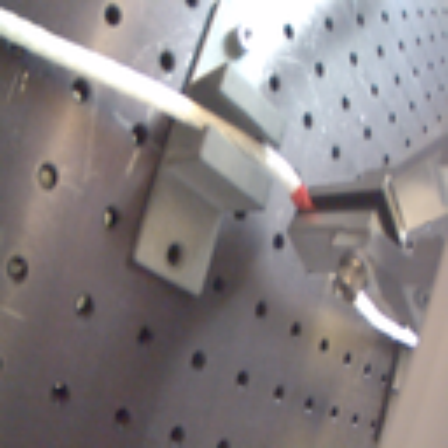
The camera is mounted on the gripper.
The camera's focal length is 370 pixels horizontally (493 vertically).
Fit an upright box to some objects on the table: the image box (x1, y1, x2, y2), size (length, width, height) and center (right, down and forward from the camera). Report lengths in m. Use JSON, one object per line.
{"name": "gray metal bracket", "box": [189, 63, 287, 147], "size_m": [0.029, 0.009, 0.028], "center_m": [0.002, -0.030, 0.131]}
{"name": "gray metal bracket", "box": [133, 126, 270, 294], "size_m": [0.037, 0.029, 0.028], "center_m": [-0.008, -0.002, 0.125]}

